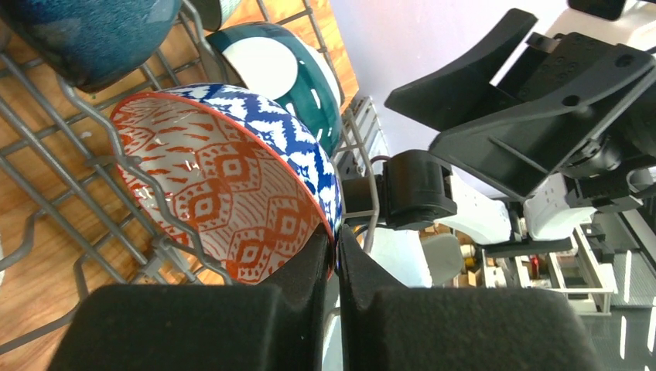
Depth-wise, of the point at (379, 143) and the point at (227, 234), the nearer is the point at (227, 234).
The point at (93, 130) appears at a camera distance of 18.3 cm.
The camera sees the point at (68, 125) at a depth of 16.7 cm.
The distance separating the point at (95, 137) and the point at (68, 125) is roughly 1.6 cm.
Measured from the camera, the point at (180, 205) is 18.2 cm away.
